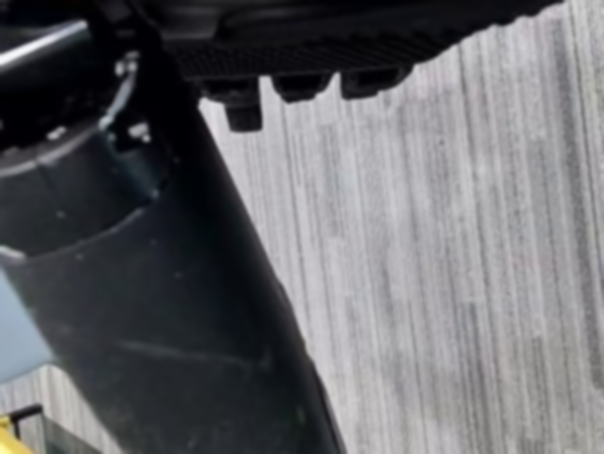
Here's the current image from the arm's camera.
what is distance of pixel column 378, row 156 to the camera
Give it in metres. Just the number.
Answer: 0.746
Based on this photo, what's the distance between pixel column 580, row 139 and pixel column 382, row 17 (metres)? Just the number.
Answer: 0.588
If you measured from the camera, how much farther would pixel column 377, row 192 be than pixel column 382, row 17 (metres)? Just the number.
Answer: 0.689
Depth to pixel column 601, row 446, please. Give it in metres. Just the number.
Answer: 0.620
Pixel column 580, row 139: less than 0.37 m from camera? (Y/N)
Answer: N.
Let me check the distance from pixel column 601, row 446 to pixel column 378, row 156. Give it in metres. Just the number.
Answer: 0.429
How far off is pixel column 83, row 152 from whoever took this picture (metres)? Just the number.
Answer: 0.056
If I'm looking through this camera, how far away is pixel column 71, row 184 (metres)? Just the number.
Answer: 0.057
